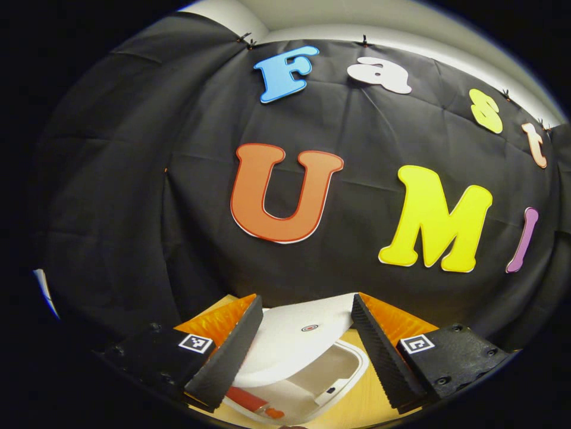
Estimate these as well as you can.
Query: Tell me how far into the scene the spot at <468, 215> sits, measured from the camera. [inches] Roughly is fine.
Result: 14 inches or so.
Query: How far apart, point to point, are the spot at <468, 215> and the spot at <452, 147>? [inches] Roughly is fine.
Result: Straight line: 10 inches.
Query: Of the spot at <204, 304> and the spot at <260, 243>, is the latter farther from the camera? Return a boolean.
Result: false
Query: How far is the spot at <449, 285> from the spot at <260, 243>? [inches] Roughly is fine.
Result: It comes to 24 inches.
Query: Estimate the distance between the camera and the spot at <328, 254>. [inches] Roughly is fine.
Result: Looks like 19 inches.
